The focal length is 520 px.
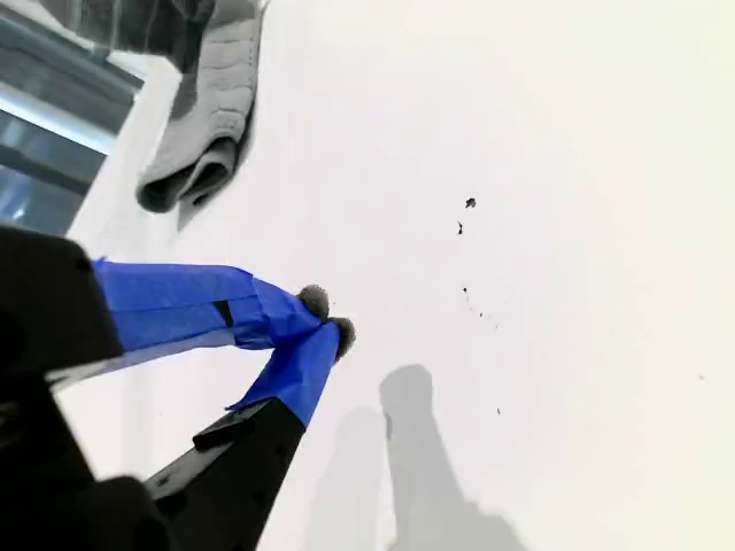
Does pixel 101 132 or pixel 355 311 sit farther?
pixel 101 132

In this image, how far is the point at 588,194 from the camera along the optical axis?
13.1 centimetres

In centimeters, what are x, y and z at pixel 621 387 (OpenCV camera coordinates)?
(5.3, 2.4, 11.0)

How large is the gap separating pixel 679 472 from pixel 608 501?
0.015 meters

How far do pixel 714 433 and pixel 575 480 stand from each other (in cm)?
2.9

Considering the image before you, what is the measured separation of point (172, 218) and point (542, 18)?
300 millimetres

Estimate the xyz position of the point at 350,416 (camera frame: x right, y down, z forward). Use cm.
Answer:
(-0.7, 4.7, 17.1)

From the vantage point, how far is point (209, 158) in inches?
12.65

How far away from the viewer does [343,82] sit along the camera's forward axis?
252 millimetres

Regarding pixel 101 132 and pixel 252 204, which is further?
pixel 101 132

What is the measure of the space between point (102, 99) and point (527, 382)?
9.432 ft

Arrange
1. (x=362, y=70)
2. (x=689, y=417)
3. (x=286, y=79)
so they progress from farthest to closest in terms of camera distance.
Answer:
(x=286, y=79) → (x=362, y=70) → (x=689, y=417)

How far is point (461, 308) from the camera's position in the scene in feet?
0.493

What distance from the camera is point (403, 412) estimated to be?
0.154 m

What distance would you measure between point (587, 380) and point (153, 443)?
23.2 cm

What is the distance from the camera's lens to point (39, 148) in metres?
2.374

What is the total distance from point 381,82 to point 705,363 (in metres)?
0.171

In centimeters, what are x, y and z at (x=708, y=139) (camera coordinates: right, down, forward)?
(7.3, -2.9, 11.3)

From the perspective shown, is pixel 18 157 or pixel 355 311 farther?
pixel 18 157

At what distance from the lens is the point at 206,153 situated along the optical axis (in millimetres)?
326

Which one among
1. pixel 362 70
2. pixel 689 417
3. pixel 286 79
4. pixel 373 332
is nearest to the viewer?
pixel 689 417

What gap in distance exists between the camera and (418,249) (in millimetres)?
172

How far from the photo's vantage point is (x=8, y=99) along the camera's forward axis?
230.8 cm
